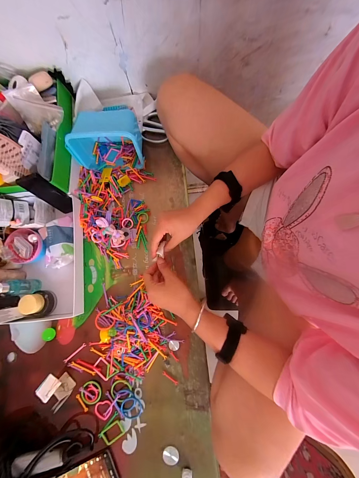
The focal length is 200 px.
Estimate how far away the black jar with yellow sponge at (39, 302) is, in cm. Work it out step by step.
Opposite edges: (18, 311), (56, 298)
Actual size parallel to the image plane ≈ 9.8 cm
Size in the image = √((56 − 18)² + (311 − 298)²) = 40 px
Distance from the camera = focal length × actual size ÷ size in the image = 200 × 9.8 ÷ 40 = 49.0 cm
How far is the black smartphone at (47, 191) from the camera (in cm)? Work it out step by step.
Opposite edges: (20, 177), (72, 211)
Actual size parallel to the image plane ≈ 15.0 cm
Size in the image = √((72 − 20)² + (211 − 177)²) = 62 px
Distance from the camera = focal length × actual size ÷ size in the image = 200 × 15.0 ÷ 62 = 48.4 cm
